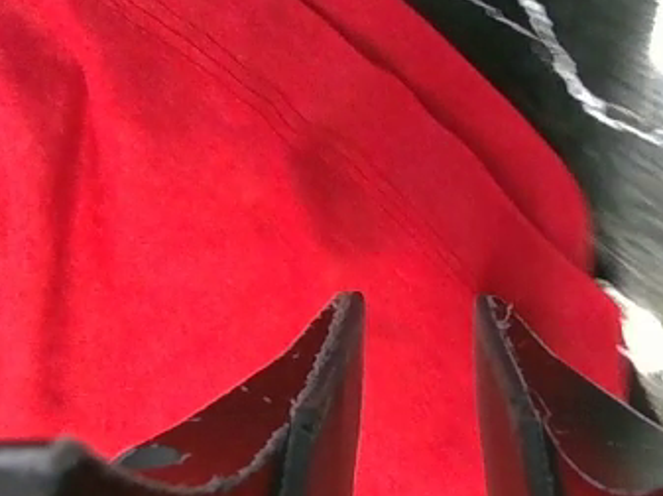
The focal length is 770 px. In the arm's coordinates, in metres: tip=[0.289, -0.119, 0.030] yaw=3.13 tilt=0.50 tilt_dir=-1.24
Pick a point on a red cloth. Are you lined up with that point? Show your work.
Red cloth: pixel (113, 117)
Going straight down, the gripper lands at: (427, 283)
Gap right in the picture ≈ -0.064 m
Gap up in the picture ≈ 0.034 m
Picture right, in the arm's axes = (cos(yaw), sin(yaw)) = (cos(3.13), sin(3.13)) = (-1.000, 0.012)
Picture up, in the arm's axes = (-sin(yaw), cos(yaw)) = (-0.012, -1.000)
Move = gap right × picture right + gap up × picture up = -0.064 × (-1.000, 0.012) + 0.034 × (-0.012, -1.000) = (0.064, -0.035) m
New position = tip + move = (0.289, -0.119) + (0.064, -0.035) = (0.353, -0.154) m
Distance to move = √(0.064² + (-0.035)²) = 0.073 m
Lined up (within 0.02 m)? 0.073 ≥ 0.02, so no
